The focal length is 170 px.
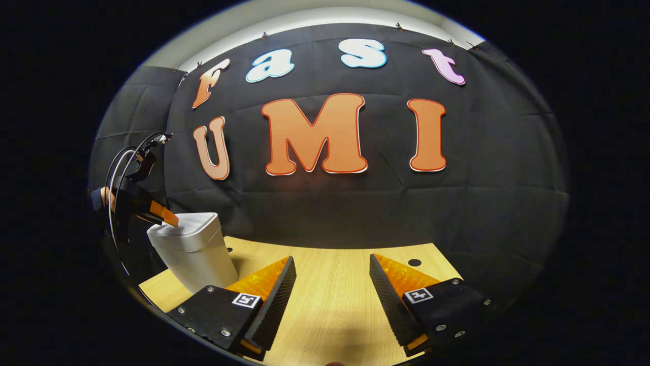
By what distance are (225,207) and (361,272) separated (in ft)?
2.188

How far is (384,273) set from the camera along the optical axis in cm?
10.3

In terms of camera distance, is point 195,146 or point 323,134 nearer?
point 323,134

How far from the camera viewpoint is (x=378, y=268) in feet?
0.372

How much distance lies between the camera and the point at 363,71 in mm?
428

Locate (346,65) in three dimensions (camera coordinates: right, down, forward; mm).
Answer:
(74, -506, 431)

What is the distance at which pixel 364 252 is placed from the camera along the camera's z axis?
61.2cm

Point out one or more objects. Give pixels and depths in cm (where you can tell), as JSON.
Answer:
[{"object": "white desktop bin", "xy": [194, 254]}, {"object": "wooden desk", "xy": [330, 284], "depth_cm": 43.3}, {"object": "cable", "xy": [115, 171]}]

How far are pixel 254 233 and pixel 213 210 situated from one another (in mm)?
265

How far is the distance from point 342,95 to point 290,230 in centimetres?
61.6

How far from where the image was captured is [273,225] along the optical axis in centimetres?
65.1

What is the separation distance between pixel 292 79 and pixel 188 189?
2.698 ft

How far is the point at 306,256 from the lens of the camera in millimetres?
604

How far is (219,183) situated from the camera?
62.2 centimetres

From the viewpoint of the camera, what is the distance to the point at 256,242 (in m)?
0.698

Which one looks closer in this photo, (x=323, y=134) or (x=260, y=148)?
(x=323, y=134)

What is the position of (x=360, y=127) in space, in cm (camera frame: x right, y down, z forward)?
(11.2, -21.7, 48.4)
